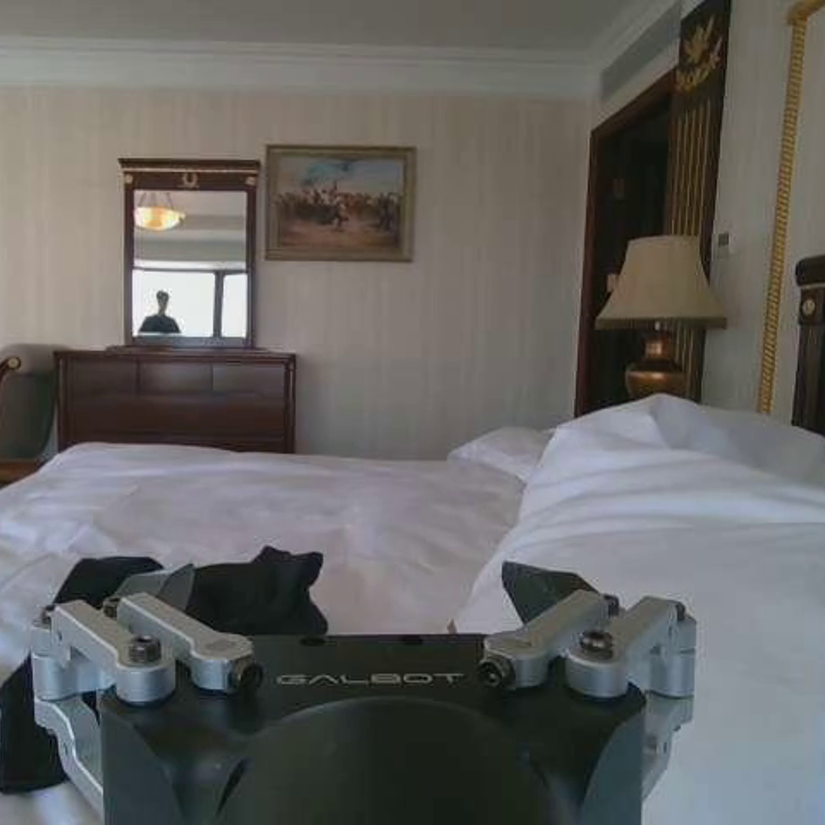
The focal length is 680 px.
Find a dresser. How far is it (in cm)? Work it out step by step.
Location: (227, 399)
Edges: (58, 397), (292, 401)
Span in the image = sqrt((292 - 58)^2 + (401 - 397)^2) = 234 px
Actual span: about 110.5 cm
Distance = focal length * actual span / span in the image = 680 * 110.5 / 234 = 321.1 cm
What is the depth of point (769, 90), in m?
2.186
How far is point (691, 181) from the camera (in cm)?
257.5
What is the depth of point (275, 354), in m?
3.193
